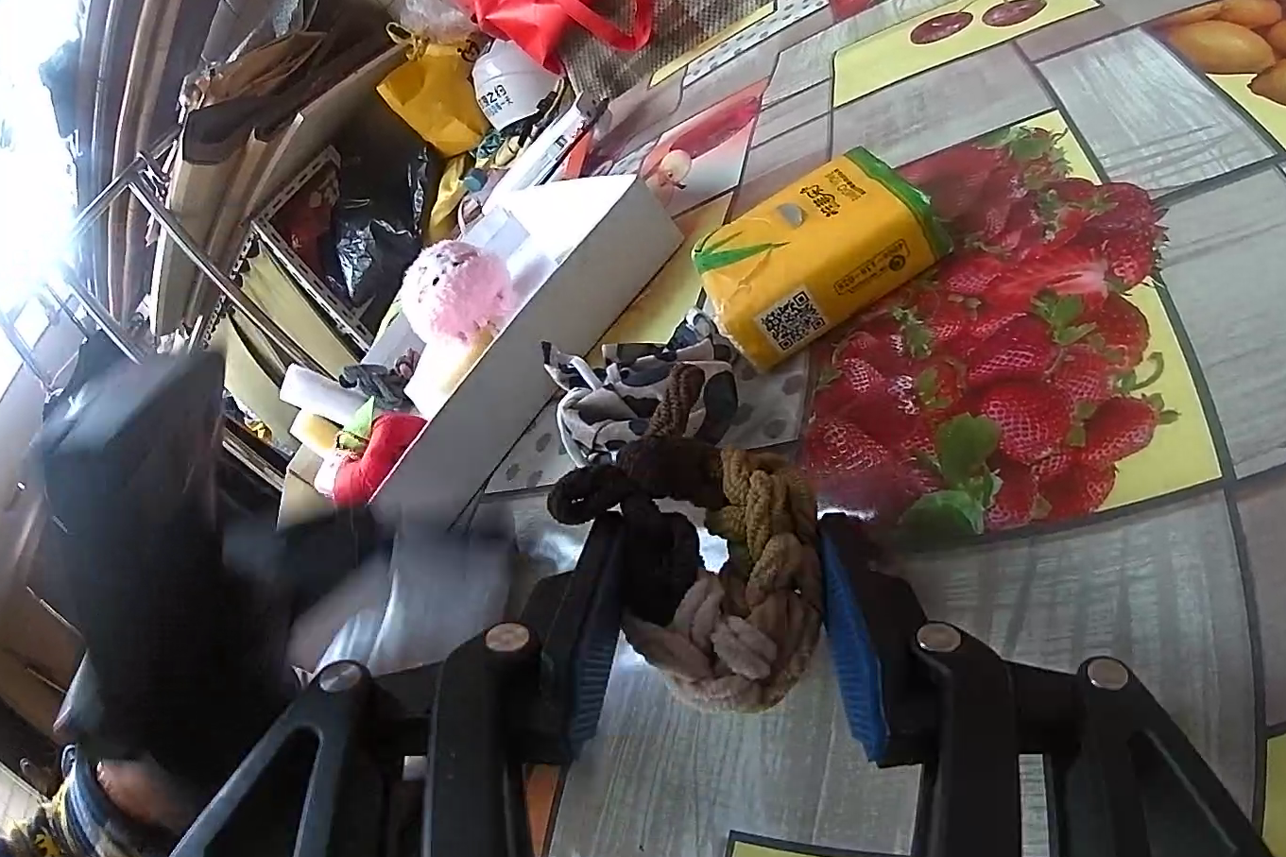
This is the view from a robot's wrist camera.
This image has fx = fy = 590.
1. Starting at the pink plush toy at (x=459, y=289) and applying the offset to the yellow tissue pack at (x=848, y=233) twice, on which side of the yellow tissue pack at (x=848, y=233) do you land, right or left?
right
2. If you numbered the pink plush toy at (x=459, y=289) and the yellow tissue pack at (x=848, y=233) from left to right, which would get number 1: the pink plush toy at (x=459, y=289) or the yellow tissue pack at (x=848, y=233)?
the pink plush toy
3. Moving straight from the camera at a steady speed, which of the yellow tissue pack at (x=848, y=233) or the pink plush toy at (x=459, y=289) would be reached sooner?
the yellow tissue pack
